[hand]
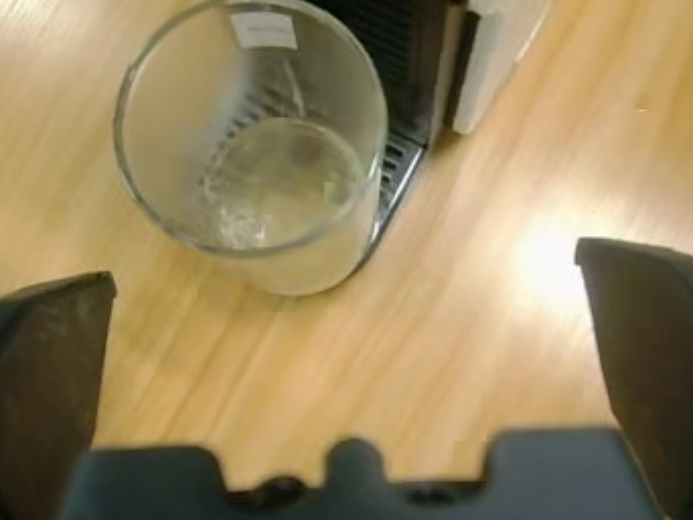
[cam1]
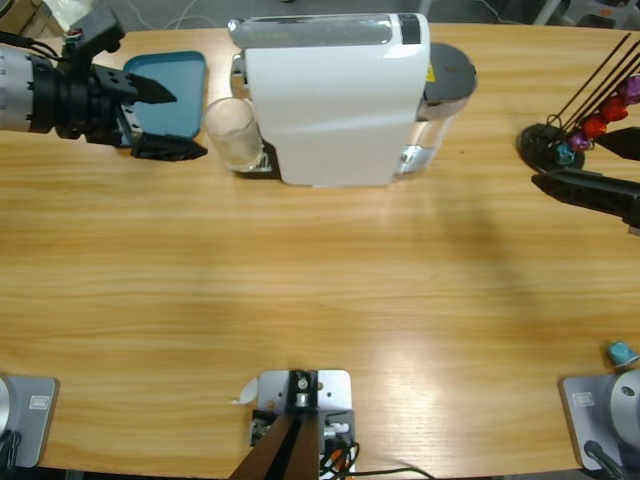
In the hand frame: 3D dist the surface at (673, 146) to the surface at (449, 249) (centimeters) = 10.7
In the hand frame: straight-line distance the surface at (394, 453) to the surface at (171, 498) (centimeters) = 20.3
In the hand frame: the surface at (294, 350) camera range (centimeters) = 25.4
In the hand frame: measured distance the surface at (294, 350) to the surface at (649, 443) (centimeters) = 17.6
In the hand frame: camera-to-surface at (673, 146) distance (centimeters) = 26.8
